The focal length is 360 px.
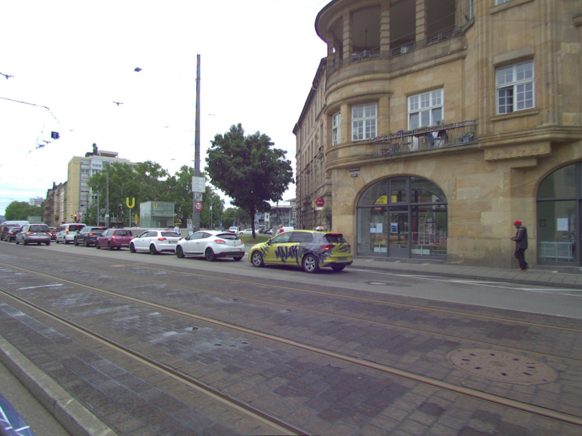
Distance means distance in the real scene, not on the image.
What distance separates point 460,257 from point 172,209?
3435 centimetres

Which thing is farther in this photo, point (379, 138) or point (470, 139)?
point (379, 138)

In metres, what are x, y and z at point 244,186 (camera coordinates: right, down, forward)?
(-4.18, -2.73, 32.73)

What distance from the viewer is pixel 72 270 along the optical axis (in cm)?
1178

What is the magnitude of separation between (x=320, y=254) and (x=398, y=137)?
709 cm

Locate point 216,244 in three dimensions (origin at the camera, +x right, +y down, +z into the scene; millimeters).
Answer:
(-3320, 1151, 16049)

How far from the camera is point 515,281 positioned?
36.4ft

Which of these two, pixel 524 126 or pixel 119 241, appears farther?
pixel 119 241

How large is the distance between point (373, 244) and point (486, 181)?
5491 millimetres

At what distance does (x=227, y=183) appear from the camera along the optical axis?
107 feet

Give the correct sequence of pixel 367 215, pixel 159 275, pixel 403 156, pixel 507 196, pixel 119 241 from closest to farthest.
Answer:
pixel 159 275 → pixel 507 196 → pixel 403 156 → pixel 367 215 → pixel 119 241

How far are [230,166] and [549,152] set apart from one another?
82.0 feet

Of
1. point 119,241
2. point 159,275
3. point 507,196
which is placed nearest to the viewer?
point 159,275

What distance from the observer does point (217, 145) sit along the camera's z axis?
36.6 m

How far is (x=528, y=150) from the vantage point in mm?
12966

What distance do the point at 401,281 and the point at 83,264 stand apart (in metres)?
11.7

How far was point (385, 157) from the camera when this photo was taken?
53.6 ft

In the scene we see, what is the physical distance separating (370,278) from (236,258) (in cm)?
809

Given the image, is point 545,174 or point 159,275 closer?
point 159,275

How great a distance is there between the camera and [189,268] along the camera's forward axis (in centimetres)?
1328

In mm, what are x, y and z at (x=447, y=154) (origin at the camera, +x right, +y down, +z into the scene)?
(6338, -2521, 14942)

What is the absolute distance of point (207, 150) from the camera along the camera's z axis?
38.0 metres

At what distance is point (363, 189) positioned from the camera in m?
17.5
